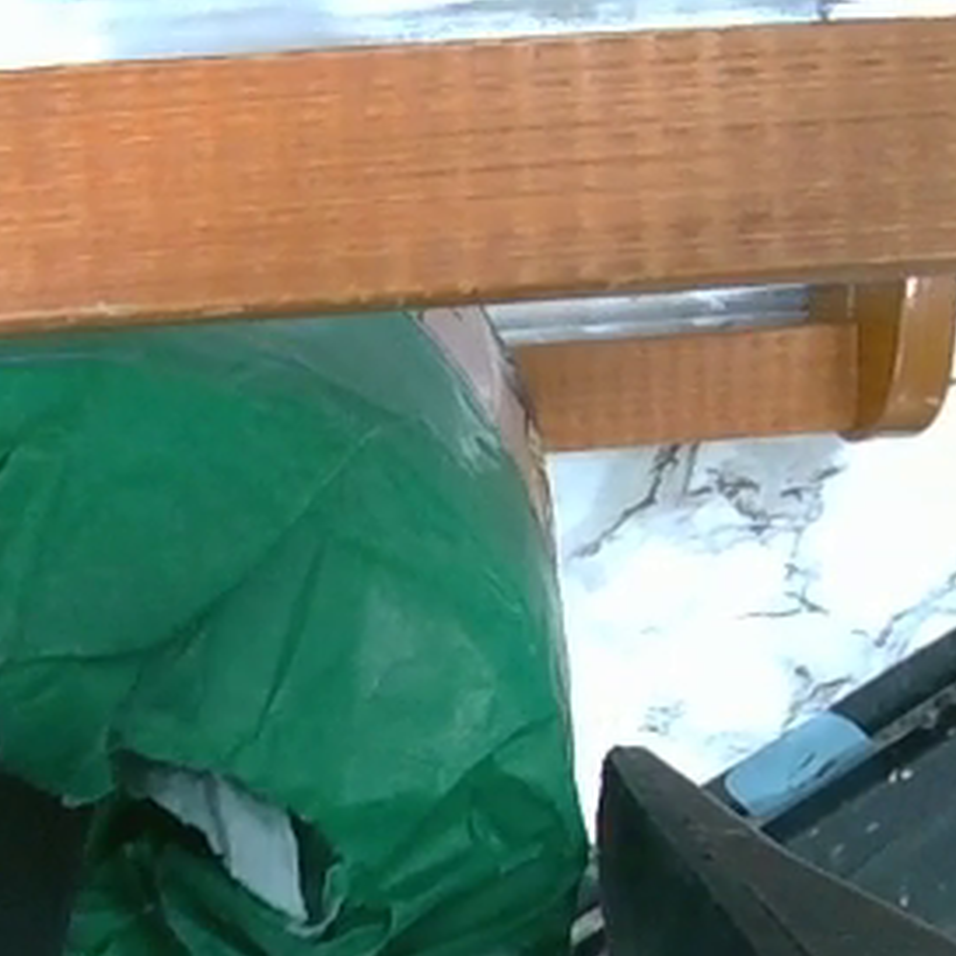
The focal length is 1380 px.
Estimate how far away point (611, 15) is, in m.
0.250
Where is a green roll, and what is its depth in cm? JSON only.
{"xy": [232, 572], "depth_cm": 12.5}
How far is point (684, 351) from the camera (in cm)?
24.8
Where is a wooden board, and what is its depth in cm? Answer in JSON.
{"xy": [435, 173], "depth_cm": 10.7}
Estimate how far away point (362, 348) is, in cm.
14.2
